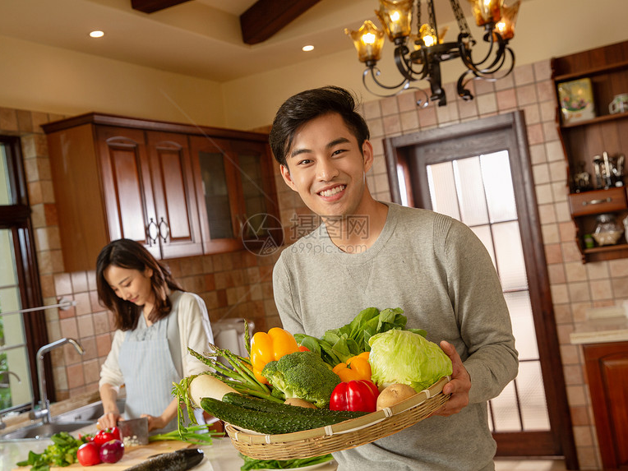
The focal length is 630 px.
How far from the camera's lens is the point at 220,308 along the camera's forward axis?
4367 millimetres

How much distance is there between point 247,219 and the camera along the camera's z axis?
4.19 meters

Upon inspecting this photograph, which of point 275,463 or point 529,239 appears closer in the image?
point 275,463

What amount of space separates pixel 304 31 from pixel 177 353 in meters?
2.15

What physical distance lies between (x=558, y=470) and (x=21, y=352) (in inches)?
121

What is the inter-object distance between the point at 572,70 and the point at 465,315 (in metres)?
2.93

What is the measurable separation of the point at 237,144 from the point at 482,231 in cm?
168

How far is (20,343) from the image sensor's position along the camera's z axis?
314 cm

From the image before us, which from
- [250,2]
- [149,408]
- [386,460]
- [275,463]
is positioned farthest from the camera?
[250,2]

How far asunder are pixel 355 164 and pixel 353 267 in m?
0.21

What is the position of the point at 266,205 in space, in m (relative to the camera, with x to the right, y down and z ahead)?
(-0.33, -0.21, 4.38)

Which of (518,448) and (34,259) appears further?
(518,448)

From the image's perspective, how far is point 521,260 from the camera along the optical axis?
3.96m

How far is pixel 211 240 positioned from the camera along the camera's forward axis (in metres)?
3.90

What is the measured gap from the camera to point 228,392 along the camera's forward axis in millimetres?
1144

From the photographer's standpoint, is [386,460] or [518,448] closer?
[386,460]

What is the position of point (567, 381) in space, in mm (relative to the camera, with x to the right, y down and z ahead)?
(1504, 868, 3782)

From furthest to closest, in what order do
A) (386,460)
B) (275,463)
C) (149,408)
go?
(149,408) > (275,463) > (386,460)

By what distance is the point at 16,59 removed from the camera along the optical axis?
3143 millimetres

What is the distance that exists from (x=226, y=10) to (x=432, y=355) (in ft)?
10.5

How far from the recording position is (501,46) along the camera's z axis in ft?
7.47

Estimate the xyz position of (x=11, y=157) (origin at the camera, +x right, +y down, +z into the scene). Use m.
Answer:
(-1.52, -0.39, 3.17)

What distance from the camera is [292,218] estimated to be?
4.42 m
